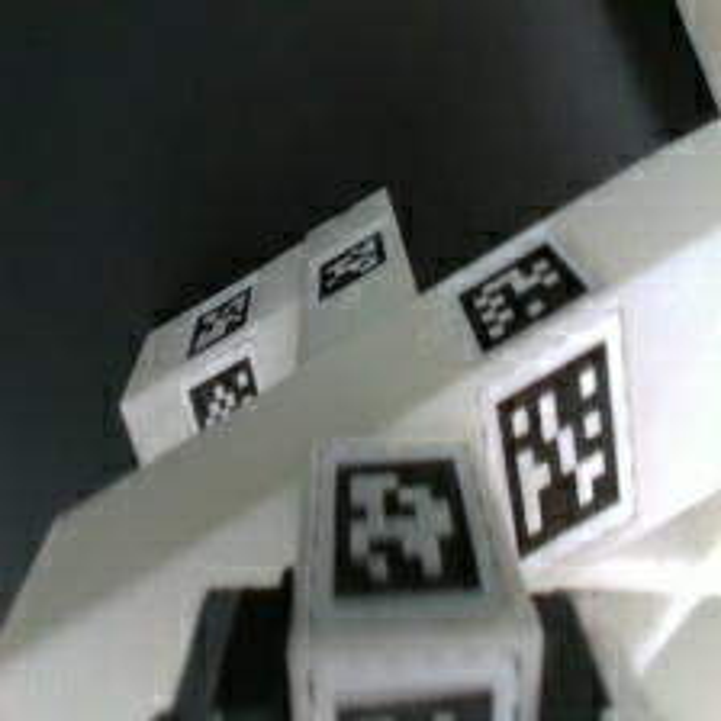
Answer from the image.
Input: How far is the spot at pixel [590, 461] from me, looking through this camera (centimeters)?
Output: 9.3
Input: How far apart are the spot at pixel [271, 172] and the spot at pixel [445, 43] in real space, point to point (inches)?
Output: 2.5
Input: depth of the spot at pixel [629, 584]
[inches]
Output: 4.2
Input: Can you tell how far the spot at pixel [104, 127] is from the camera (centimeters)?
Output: 16.9
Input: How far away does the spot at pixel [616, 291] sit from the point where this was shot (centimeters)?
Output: 8.8
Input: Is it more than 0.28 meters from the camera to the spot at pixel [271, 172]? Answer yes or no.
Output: no
